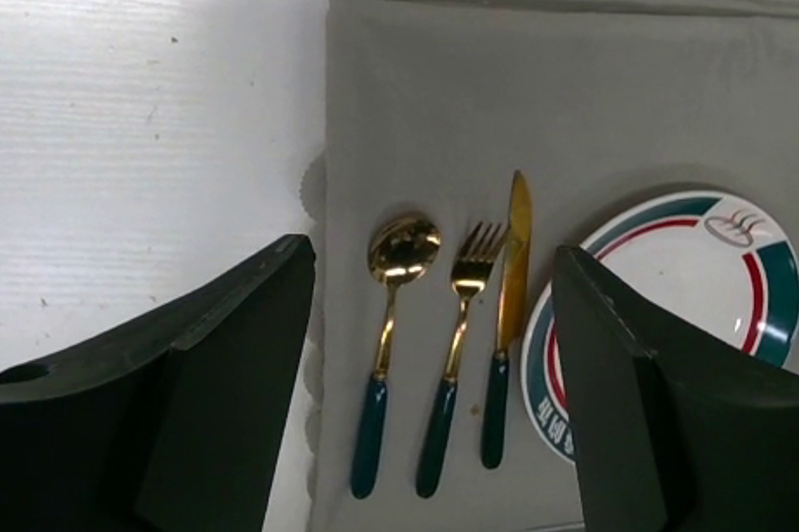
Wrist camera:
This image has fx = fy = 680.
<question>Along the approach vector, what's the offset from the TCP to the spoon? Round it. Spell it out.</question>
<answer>Five inches.</answer>
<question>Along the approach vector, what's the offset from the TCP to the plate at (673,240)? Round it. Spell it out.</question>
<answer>Six inches.</answer>
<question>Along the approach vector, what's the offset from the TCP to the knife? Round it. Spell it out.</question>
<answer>Five inches.</answer>
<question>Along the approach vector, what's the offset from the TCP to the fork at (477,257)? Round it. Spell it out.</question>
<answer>Five inches.</answer>
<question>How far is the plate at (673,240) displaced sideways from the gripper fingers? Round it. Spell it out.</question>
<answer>Six inches right.</answer>
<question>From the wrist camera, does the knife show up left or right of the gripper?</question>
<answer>Right.</answer>
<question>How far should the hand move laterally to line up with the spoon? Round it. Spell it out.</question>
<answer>One inch left.</answer>
